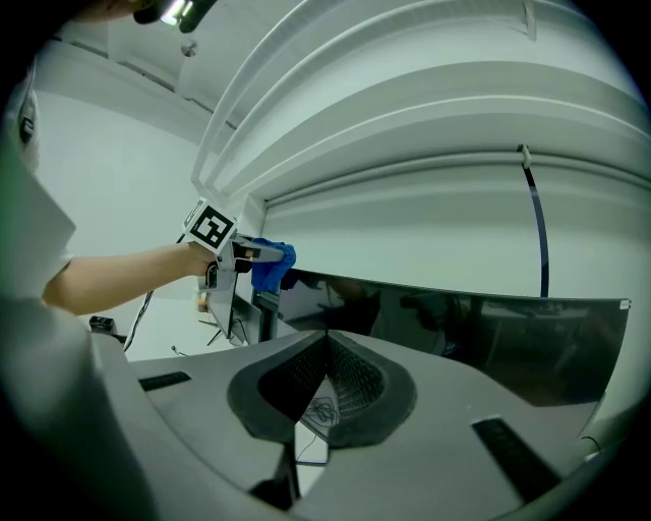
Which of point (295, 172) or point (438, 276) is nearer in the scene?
point (438, 276)

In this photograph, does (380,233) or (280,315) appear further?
(380,233)

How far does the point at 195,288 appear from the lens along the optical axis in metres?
1.021

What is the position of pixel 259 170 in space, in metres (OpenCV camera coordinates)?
(-0.593, -0.766, 1.208)

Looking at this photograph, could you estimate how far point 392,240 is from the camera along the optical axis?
0.644m

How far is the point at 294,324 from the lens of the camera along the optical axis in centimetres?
31.4

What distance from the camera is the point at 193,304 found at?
1.017 meters

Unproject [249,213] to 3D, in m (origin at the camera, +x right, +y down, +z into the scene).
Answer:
(-0.705, -0.396, 1.304)

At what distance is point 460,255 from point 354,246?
1.521ft

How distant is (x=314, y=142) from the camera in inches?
33.27

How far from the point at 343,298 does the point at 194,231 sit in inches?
10.29

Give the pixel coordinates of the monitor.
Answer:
(479, 332)

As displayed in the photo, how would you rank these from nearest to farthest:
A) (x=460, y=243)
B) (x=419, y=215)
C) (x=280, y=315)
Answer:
1. (x=280, y=315)
2. (x=460, y=243)
3. (x=419, y=215)

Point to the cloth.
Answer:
(268, 264)

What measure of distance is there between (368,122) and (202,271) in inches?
32.77

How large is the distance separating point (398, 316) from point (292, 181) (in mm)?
1089

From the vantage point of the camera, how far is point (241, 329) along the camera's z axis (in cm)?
71.9

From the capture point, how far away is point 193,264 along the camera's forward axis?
0.736 feet

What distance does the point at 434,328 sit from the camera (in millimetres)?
156
